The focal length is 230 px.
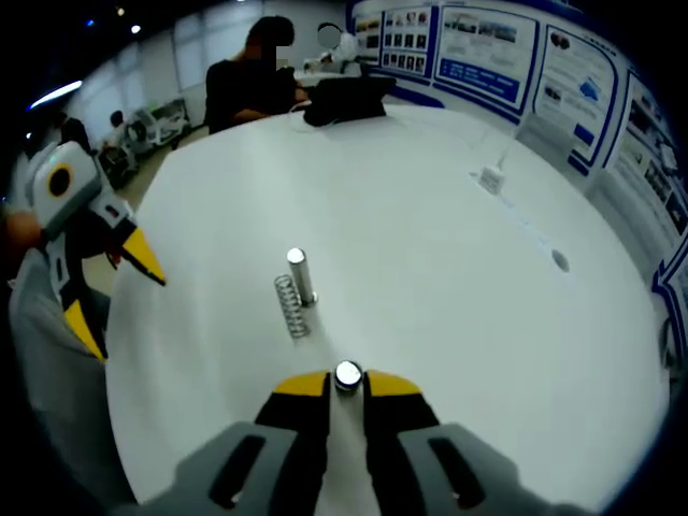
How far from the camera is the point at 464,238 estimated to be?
0.769ft

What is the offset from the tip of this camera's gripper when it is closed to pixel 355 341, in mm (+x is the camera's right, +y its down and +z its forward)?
(2, -6, 38)

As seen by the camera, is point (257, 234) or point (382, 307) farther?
point (257, 234)

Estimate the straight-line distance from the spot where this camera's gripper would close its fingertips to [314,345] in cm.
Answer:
4.5

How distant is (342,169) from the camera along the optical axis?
31.3 cm

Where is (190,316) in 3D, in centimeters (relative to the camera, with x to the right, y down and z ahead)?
(-14.2, 4.6, 16.6)

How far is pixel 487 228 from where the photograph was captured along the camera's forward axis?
24.8 centimetres

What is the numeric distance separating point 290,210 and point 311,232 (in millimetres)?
47

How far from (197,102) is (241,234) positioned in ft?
14.852

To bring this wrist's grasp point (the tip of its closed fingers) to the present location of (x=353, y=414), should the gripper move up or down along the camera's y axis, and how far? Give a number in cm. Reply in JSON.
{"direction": "down", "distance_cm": 3.8}

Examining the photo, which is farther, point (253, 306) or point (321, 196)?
point (321, 196)

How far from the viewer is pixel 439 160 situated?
35.5 cm

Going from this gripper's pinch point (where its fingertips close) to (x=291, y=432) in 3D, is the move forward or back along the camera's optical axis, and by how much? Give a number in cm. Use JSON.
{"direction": "back", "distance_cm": 7.4}

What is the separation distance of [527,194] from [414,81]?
2.853m

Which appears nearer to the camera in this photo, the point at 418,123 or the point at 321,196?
the point at 321,196

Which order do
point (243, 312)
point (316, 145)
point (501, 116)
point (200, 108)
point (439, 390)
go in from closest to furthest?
point (439, 390)
point (243, 312)
point (316, 145)
point (501, 116)
point (200, 108)

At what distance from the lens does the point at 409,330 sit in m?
0.169

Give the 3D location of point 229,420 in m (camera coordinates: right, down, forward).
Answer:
(-0.085, 0.111, 0.118)

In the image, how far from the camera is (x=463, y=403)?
131 millimetres

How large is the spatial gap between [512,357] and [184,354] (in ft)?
0.931

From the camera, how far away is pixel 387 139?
0.402 meters

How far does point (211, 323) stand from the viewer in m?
0.165

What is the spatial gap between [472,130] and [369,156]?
0.479 m

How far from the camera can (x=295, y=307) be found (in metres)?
0.176

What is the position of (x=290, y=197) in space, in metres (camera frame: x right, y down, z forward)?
(-0.071, -0.086, 0.268)

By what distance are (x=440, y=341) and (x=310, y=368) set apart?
0.335 ft

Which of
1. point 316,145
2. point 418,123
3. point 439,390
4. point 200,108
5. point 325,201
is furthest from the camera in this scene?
point 200,108
